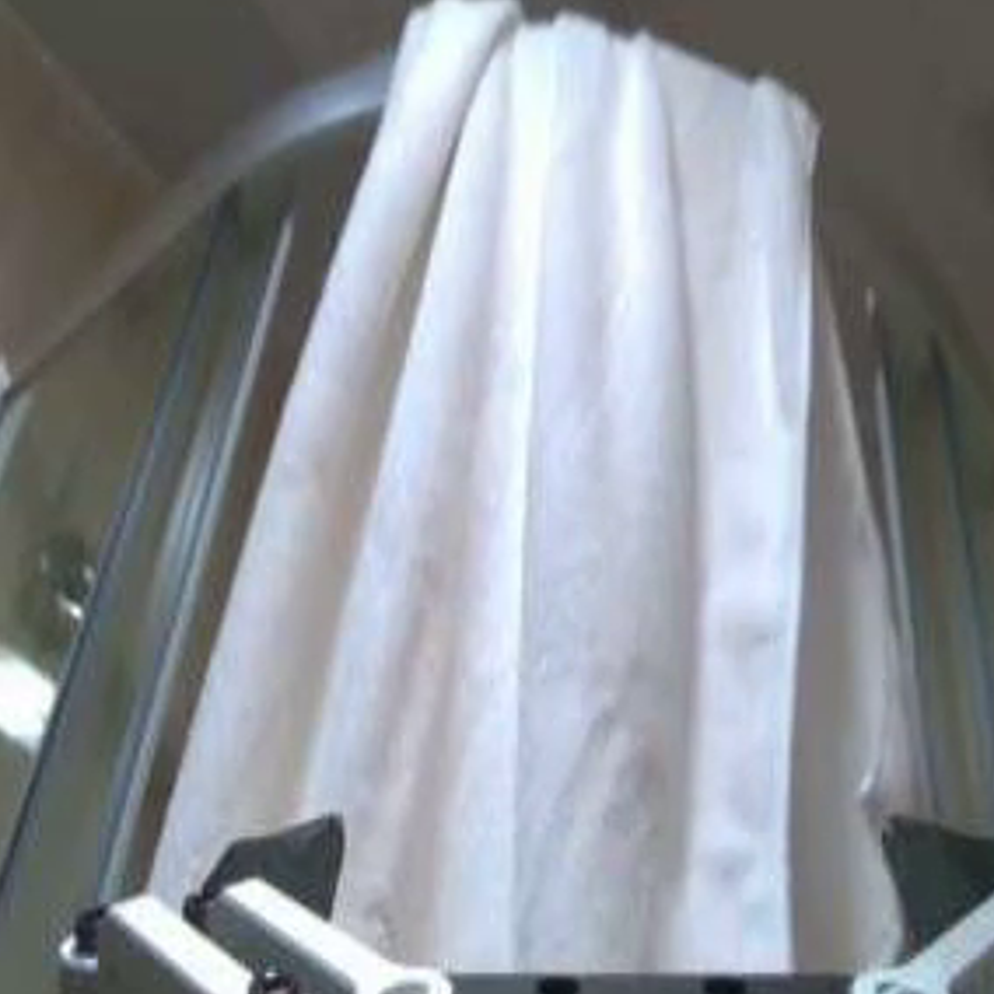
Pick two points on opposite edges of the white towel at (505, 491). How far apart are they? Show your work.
True size ≈ 37.6 cm
Edge pixels: (279, 433), (886, 589)
Size in the image = √((886 - 279)² + (589 - 433)²) = 627 px
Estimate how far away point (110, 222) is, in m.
1.433
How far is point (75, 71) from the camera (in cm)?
142.0
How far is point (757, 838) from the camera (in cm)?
56.8
